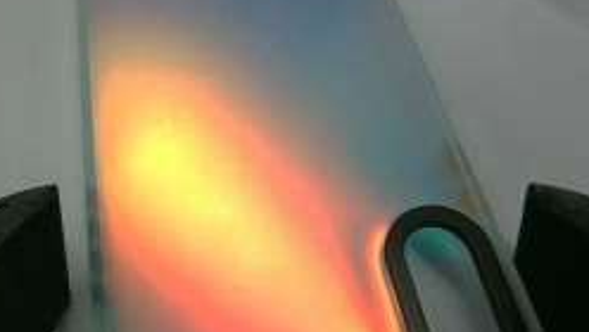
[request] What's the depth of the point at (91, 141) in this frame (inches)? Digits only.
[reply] 4.4
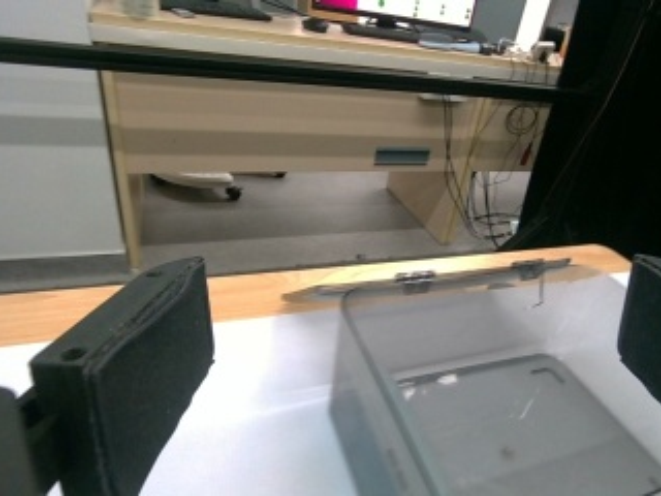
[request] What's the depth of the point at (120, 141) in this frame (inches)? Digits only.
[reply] 49.9
